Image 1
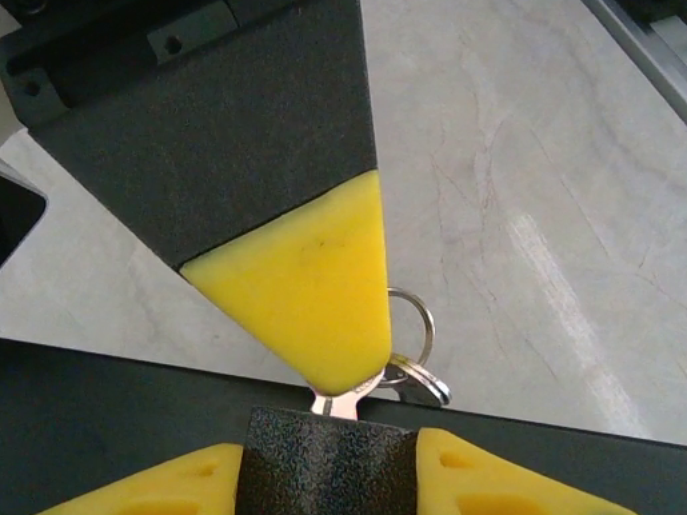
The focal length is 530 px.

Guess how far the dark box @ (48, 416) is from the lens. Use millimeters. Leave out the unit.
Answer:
104
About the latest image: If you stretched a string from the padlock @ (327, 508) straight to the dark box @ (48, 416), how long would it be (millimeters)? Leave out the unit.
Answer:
63
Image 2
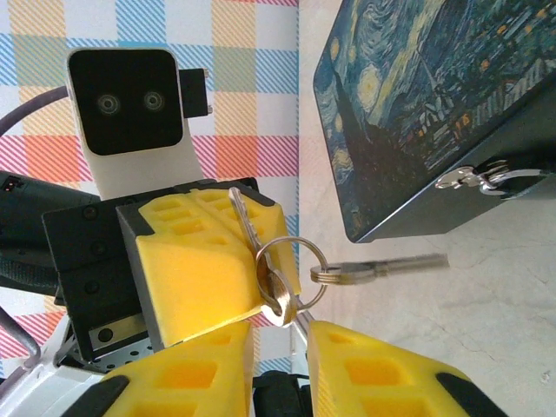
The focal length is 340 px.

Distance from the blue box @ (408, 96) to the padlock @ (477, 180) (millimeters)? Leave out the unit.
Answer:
60
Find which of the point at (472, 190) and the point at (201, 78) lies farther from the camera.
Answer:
point at (472, 190)
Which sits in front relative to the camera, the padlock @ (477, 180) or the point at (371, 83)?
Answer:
padlock @ (477, 180)
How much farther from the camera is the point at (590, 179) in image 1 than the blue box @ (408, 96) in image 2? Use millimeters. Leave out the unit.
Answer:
140
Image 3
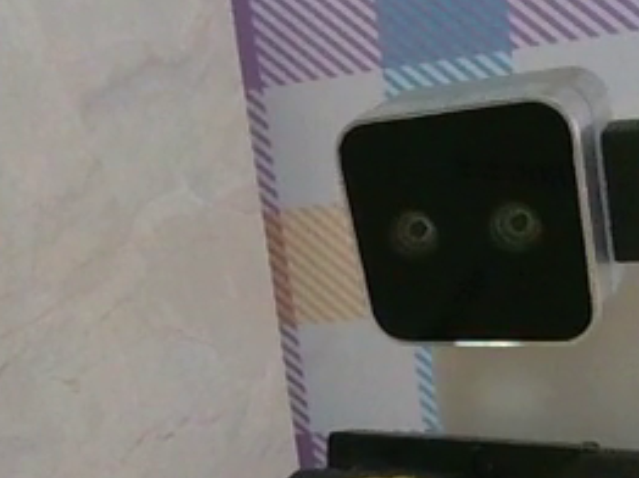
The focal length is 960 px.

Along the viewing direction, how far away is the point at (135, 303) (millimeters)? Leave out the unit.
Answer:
461
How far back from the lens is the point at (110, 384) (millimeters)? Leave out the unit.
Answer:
429
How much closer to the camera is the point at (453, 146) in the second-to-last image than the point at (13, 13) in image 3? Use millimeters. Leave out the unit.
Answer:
227
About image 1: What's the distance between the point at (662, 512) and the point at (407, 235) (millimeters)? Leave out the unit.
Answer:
237
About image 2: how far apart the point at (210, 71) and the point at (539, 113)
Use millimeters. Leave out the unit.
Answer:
638
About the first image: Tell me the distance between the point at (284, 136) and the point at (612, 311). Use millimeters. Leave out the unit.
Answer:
268
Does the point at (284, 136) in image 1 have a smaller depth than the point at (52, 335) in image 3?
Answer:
Yes
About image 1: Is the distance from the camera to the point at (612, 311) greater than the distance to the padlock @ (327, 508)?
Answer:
Yes
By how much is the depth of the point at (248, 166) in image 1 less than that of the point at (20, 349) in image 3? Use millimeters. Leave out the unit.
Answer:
287
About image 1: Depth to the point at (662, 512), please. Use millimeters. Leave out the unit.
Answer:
95
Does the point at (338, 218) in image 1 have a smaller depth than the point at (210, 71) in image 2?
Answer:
Yes
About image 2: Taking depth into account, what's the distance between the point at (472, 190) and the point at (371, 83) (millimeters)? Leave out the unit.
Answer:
96
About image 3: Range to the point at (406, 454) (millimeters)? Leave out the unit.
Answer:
170
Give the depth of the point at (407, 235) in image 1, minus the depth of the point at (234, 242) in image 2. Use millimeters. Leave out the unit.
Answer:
228
